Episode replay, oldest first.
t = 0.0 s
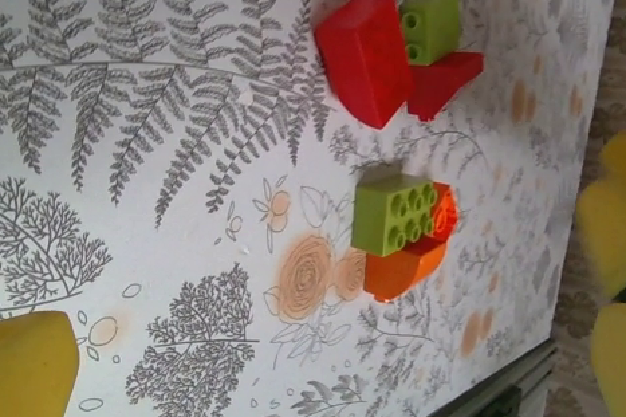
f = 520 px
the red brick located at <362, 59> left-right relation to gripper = right
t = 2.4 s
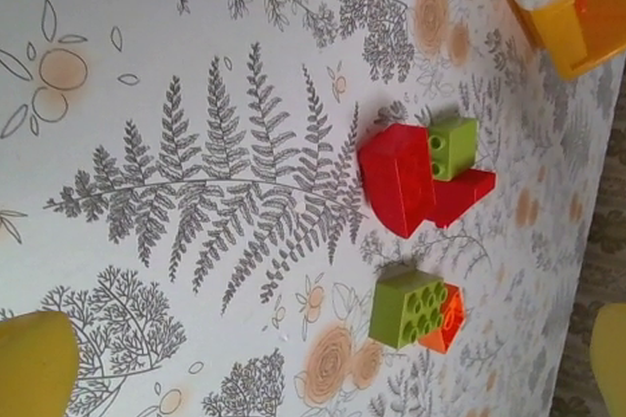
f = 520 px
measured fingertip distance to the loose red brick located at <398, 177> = 153 millimeters
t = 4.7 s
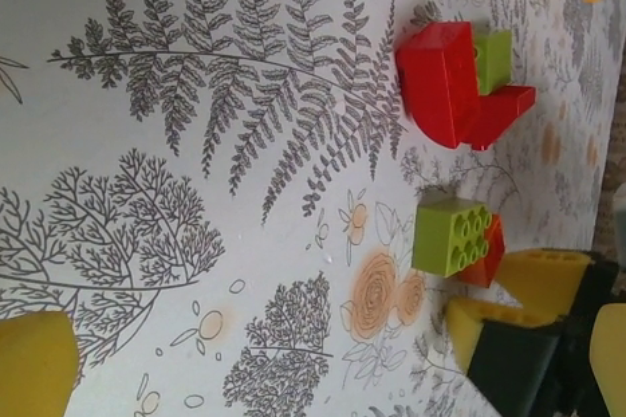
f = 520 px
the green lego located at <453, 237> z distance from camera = 255 millimeters
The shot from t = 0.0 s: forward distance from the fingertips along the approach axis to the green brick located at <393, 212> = 144 millimeters
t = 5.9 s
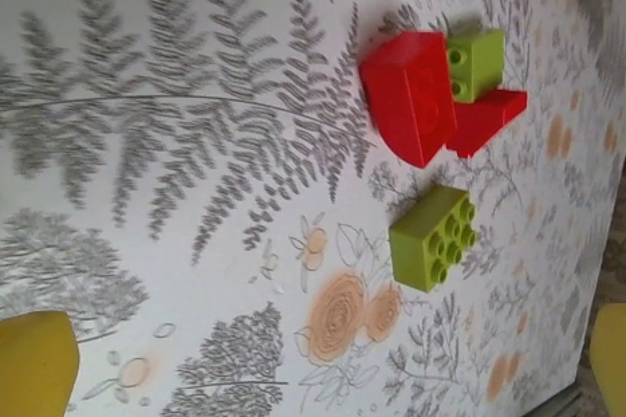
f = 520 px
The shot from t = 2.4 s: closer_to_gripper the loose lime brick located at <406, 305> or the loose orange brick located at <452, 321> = the loose lime brick
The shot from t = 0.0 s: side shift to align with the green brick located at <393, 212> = right by 32 millimeters
